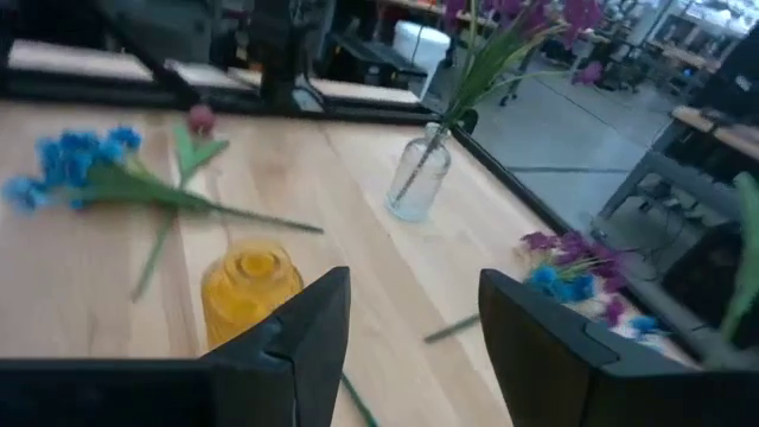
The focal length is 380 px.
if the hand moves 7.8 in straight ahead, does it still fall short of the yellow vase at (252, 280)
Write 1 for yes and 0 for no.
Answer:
0
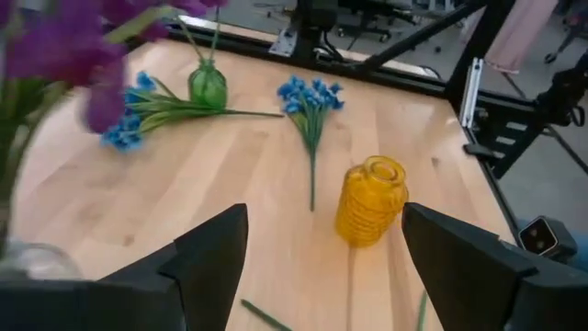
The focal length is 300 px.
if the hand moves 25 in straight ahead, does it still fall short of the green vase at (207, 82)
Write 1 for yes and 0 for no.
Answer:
0
